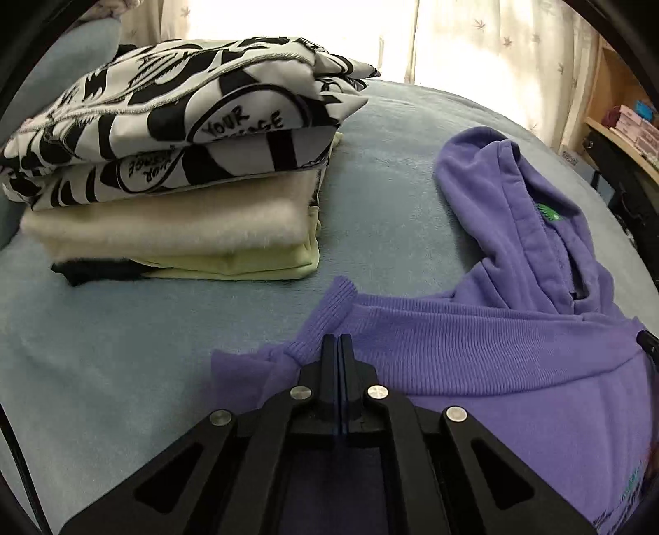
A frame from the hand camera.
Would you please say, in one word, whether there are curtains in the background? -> Yes
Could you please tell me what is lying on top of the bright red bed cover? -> The bed cover is light blue, not red; clothes are on it.
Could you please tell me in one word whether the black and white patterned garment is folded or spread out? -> Folded
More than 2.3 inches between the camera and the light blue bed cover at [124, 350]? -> Yep.
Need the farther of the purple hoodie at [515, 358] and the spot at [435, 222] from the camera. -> Of the pair the purple hoodie at [515, 358] and the spot at [435, 222], the one farther out is the spot at [435, 222].
